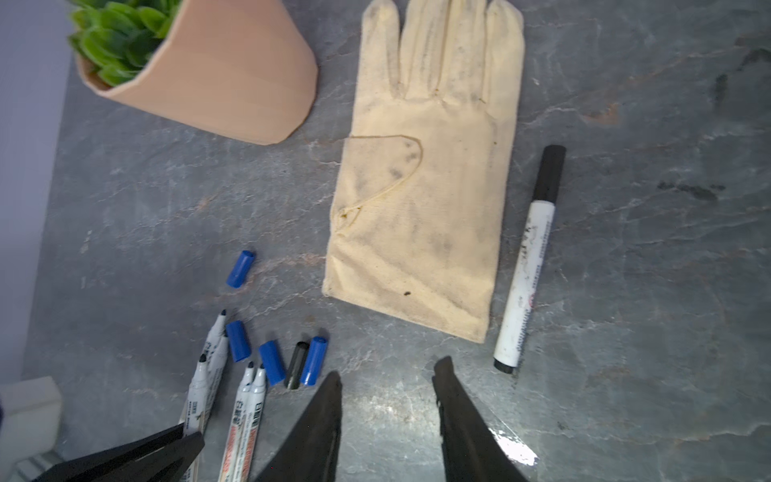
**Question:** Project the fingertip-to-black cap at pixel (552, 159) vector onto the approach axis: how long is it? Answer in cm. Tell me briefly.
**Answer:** 10.7 cm.

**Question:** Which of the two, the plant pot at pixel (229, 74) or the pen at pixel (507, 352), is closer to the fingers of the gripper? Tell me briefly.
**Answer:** The answer is the pen.

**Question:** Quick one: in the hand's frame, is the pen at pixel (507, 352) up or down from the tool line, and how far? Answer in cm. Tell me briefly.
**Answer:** Move 4.9 cm down.

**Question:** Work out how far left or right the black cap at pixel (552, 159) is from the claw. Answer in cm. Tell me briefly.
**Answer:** That's 10.4 cm to the right.

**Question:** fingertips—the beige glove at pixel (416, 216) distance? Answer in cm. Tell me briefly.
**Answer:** Approximately 13.0 cm.

